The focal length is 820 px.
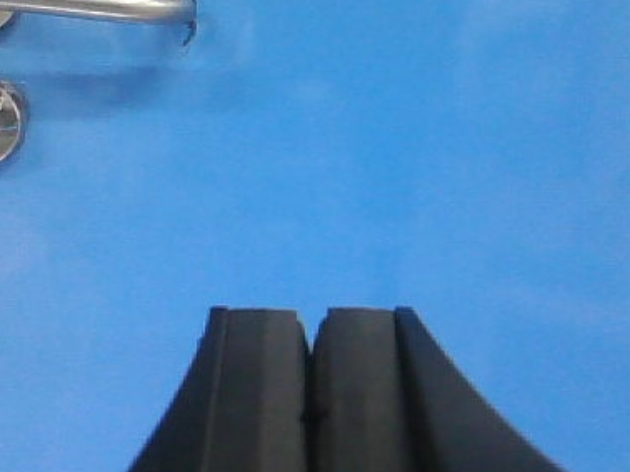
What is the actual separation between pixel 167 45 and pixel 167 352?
0.641ft

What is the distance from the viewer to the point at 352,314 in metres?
0.111

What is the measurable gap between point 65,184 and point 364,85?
193 millimetres

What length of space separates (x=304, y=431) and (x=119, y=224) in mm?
442

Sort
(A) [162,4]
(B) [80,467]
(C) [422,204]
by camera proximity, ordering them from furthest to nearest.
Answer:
1. (B) [80,467]
2. (C) [422,204]
3. (A) [162,4]

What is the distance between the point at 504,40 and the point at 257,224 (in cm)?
18.3

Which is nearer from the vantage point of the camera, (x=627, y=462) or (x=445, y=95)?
(x=445, y=95)

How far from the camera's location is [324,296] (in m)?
0.522

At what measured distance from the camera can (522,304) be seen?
517mm

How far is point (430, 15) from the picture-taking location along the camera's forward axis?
46.6 centimetres

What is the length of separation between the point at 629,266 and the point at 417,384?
445 mm

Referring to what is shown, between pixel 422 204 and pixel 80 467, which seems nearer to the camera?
pixel 422 204

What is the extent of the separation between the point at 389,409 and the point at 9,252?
473mm

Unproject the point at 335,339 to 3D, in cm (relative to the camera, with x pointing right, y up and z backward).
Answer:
(0.3, -1.3, -10.6)

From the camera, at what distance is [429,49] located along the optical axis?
18.58 inches

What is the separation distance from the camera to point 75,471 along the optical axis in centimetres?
56.9

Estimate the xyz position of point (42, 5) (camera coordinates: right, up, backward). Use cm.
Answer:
(-14.5, 12.2, -43.2)

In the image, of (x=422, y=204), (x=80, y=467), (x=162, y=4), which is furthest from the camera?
(x=80, y=467)

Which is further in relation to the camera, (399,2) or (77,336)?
(77,336)

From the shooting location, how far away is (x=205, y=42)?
0.478 metres

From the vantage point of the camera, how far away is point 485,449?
3.31 inches

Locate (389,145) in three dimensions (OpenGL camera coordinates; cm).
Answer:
(4.4, 5.3, -49.1)

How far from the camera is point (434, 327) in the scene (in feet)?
1.722
